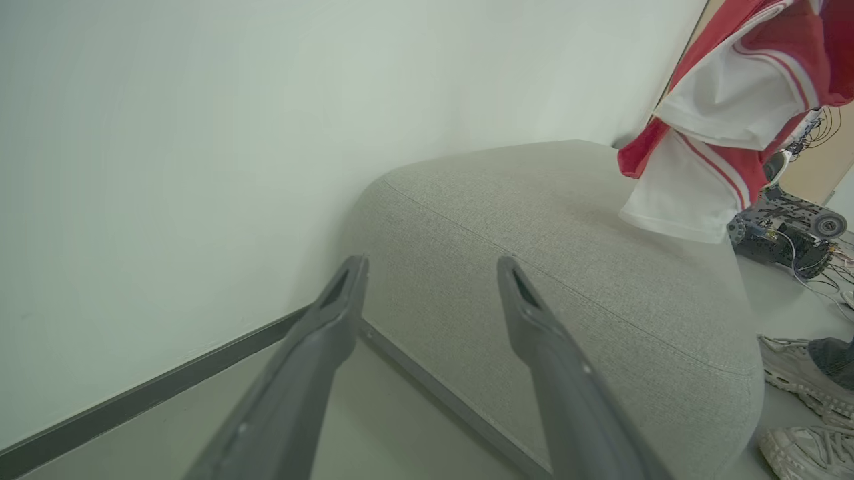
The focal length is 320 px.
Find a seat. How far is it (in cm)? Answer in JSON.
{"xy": [568, 234], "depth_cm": 39.0}
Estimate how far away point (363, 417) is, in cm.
48.9
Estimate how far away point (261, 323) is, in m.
0.52
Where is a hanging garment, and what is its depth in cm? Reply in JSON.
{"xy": [720, 133], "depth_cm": 30.5}
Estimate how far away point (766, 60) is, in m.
0.28
